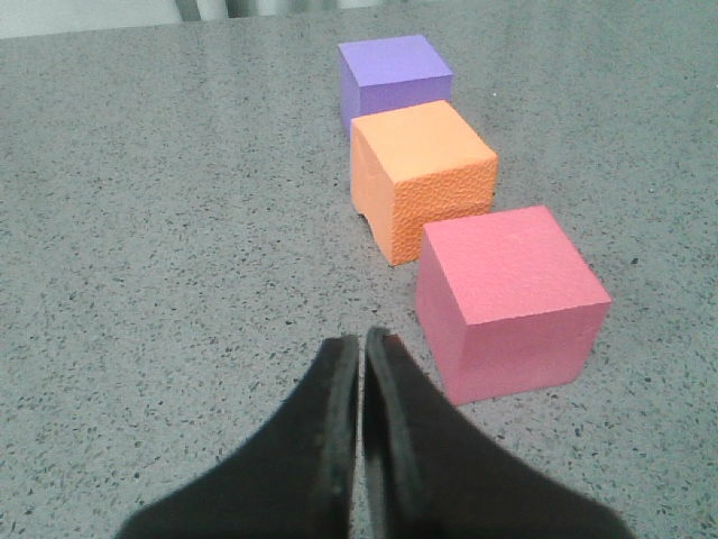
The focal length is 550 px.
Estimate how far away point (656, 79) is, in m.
0.46
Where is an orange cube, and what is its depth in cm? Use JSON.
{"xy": [424, 168], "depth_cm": 27.7}
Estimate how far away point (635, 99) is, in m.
0.44
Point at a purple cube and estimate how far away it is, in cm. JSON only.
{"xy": [389, 73], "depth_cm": 34.8}
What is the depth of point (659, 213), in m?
0.34
